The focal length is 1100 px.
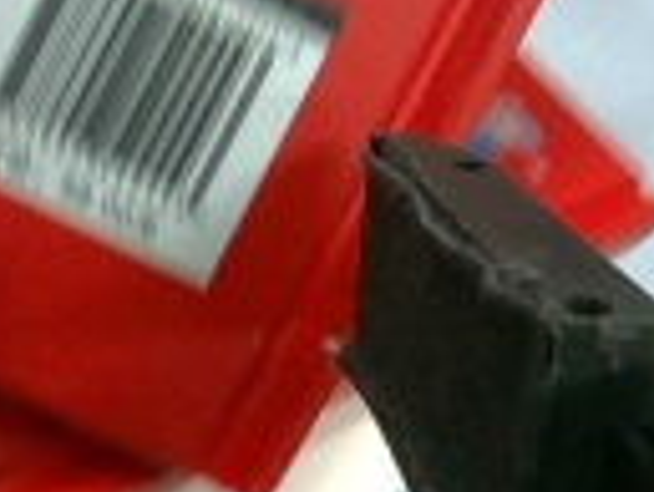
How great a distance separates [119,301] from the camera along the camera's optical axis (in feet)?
0.357

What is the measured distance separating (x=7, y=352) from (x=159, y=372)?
15mm

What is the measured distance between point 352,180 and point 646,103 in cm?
22.4

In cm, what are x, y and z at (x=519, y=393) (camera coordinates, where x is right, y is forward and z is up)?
(1.1, 7.4, -0.9)

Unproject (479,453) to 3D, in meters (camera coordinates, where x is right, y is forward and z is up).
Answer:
(0.010, 0.080, -0.014)

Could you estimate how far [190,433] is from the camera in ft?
0.369

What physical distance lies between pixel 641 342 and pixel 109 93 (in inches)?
2.52

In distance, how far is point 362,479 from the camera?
0.171 meters

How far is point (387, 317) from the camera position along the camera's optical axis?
9.4 centimetres

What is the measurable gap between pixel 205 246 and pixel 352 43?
1.25 inches

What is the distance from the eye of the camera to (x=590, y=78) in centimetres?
31.2

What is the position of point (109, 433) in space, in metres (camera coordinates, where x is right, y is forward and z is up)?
(-0.022, 0.111, -0.019)

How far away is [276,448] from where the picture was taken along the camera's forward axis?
11.5 centimetres

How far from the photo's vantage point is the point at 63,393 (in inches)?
4.28

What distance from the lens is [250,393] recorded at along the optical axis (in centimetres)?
11.4

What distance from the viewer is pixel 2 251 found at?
105mm
